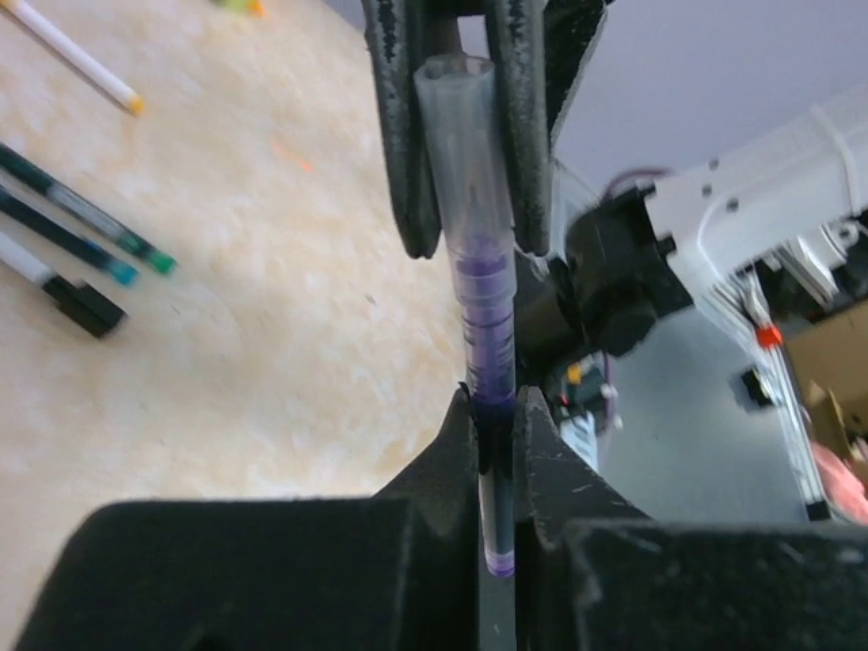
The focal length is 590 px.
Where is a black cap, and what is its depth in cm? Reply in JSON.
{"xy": [88, 308], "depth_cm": 25.1}
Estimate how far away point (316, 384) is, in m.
0.327
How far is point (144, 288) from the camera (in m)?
0.284
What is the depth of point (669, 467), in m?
0.539
